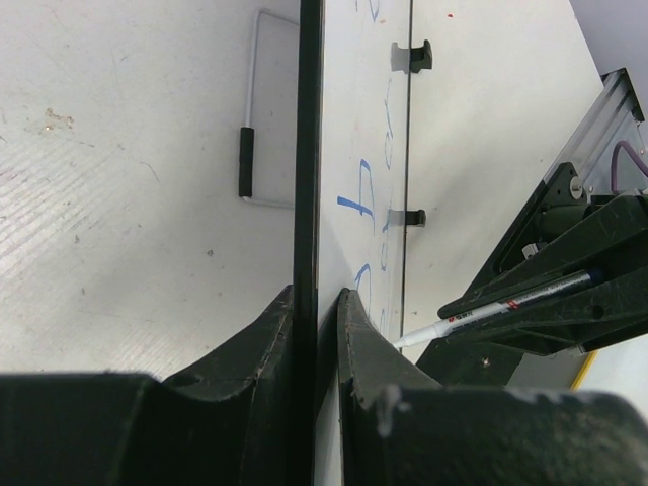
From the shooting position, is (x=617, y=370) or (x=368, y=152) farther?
(x=617, y=370)

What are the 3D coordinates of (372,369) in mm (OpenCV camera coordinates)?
(9, 24, 83)

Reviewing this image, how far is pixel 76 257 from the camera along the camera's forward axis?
0.914 ft

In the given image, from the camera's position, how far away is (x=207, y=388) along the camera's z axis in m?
0.068

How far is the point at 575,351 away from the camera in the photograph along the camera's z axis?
0.905 ft

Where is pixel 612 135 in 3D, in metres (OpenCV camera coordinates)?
(0.423, -0.158, 0.629)

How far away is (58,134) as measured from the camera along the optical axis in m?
0.273

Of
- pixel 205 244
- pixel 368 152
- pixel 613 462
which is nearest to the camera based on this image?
pixel 613 462

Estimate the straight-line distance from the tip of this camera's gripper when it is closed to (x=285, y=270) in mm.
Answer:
207

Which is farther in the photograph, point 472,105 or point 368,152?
point 472,105

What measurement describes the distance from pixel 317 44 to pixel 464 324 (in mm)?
198

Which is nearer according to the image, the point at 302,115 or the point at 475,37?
the point at 302,115

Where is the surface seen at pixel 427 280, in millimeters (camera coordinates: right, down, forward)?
(104, 38, 437)

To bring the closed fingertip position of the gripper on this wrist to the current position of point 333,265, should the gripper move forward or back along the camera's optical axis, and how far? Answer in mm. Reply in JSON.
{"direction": "back", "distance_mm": 22}

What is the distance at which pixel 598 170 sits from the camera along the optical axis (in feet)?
2.001

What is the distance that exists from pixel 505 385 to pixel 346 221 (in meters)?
0.453

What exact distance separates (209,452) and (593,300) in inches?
9.33

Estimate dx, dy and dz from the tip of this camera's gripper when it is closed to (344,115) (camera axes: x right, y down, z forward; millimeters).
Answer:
(8, -59, -12)

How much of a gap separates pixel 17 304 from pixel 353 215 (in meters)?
0.226

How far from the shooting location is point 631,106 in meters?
0.658

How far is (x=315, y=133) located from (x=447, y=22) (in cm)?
41.8

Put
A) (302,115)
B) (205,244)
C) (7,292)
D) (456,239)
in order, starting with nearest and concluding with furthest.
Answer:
(302,115), (7,292), (205,244), (456,239)

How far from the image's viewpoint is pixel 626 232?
0.223 meters

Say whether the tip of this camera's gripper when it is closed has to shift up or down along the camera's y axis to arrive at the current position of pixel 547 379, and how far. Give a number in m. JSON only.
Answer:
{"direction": "down", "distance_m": 0.156}

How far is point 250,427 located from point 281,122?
0.315 metres

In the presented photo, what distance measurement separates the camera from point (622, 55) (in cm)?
62.1

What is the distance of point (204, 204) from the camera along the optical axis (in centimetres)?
32.0
